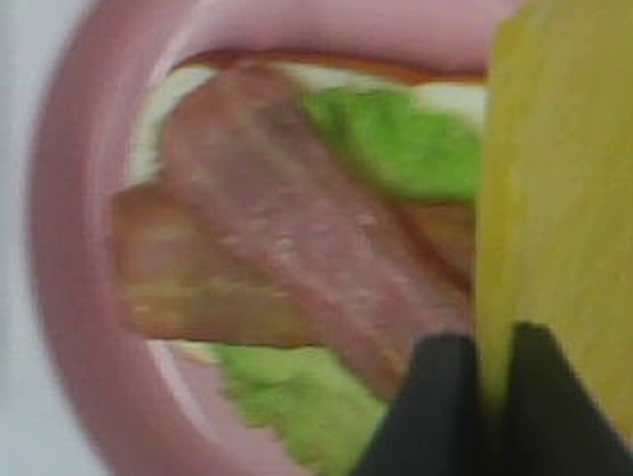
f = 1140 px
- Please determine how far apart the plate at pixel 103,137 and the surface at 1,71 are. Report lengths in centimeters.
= 5.5
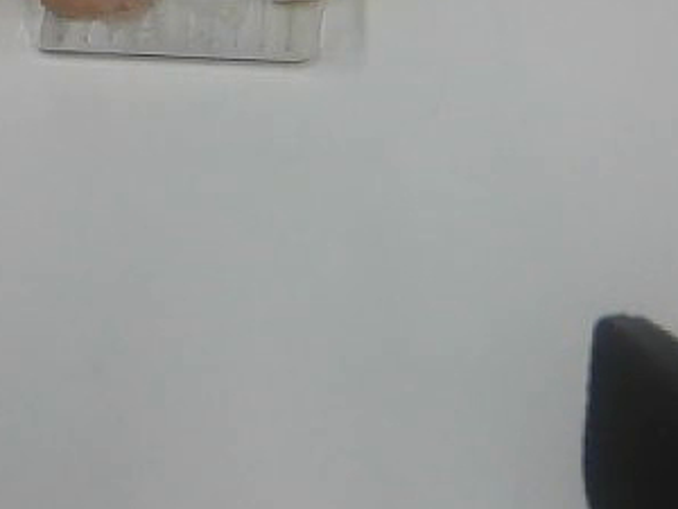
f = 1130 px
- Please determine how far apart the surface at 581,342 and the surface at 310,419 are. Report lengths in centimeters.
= 9.8
